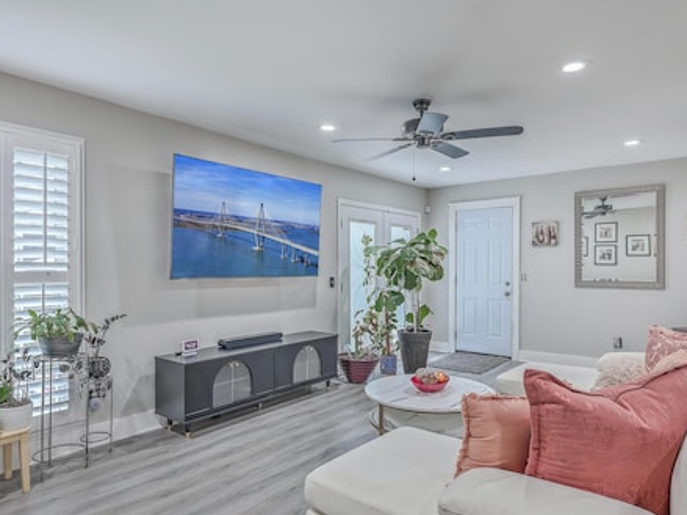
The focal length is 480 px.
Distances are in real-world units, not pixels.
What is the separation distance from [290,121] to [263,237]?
3.76ft

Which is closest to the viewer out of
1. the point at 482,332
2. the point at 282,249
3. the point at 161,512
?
the point at 161,512

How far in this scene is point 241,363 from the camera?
4.01m

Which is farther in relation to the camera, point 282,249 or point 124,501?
point 282,249

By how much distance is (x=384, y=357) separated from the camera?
5599 millimetres

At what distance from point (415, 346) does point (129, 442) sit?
122 inches

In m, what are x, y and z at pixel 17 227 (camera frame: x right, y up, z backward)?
(-2.07, 0.19, -3.05)

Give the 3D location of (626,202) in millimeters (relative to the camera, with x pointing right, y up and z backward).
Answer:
(3319, 635, -5753)

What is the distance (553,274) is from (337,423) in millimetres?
3782

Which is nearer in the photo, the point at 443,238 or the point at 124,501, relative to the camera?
the point at 124,501

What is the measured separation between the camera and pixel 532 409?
1.52 meters

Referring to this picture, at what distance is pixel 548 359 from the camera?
20.4 ft

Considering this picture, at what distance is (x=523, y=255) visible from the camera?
6.48m

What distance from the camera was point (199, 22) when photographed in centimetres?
246

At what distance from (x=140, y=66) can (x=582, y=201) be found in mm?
5220

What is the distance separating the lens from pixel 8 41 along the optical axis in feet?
8.62

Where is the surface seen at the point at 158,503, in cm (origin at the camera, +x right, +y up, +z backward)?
(-102, -136, -261)

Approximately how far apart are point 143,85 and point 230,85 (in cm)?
59

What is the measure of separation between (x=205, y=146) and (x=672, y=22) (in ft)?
11.2

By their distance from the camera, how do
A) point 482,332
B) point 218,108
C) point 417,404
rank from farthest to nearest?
point 482,332, point 218,108, point 417,404

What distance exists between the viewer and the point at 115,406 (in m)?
3.56

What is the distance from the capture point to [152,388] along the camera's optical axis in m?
3.82
